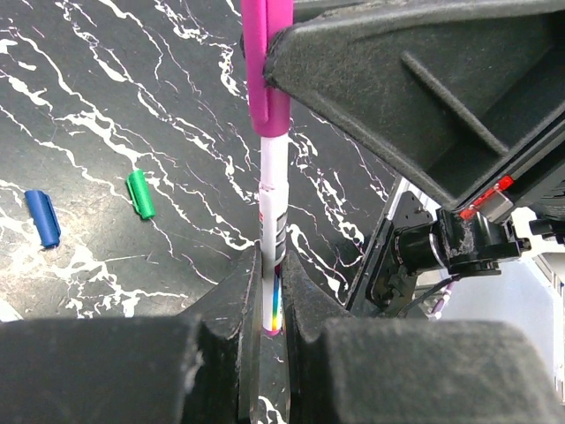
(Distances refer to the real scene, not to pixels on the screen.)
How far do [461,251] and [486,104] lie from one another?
0.309m

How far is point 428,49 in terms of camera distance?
0.089m

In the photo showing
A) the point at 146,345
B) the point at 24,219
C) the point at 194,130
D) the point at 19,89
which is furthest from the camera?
the point at 194,130

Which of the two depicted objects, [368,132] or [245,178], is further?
[245,178]

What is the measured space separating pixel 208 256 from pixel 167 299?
0.174 feet

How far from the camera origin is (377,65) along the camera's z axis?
87 mm

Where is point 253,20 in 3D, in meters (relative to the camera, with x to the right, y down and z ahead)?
(-0.005, -0.043, 0.076)

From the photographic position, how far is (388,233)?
0.474 metres

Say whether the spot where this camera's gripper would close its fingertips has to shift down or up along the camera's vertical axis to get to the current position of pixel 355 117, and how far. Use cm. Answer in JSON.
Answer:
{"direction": "up", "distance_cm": 4.6}

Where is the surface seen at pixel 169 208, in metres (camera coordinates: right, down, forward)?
(-0.096, -0.005, 0.310)

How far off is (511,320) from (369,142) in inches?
27.15

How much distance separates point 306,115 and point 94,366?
44.7 cm

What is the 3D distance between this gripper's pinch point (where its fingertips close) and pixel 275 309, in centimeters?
2.2

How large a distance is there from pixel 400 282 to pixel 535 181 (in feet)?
1.196

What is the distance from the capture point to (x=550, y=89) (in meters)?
0.100

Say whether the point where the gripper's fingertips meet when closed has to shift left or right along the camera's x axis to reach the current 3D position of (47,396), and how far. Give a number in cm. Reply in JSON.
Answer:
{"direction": "left", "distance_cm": 1.8}

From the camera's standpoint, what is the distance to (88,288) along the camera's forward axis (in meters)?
0.257

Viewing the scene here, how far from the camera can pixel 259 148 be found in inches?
15.33

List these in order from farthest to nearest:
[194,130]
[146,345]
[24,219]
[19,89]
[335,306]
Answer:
[194,130] → [19,89] → [24,219] → [335,306] → [146,345]

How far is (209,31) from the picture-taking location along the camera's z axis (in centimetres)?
39.6

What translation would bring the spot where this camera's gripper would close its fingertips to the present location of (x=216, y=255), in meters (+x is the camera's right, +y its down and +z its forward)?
(-0.054, 0.020, 0.175)

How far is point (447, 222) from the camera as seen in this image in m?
0.391

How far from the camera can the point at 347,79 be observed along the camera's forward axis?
0.087m

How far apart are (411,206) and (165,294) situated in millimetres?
384

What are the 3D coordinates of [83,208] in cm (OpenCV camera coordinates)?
(-15.2, -0.4, 27.0)

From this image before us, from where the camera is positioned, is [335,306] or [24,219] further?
[24,219]

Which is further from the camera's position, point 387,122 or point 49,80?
point 49,80
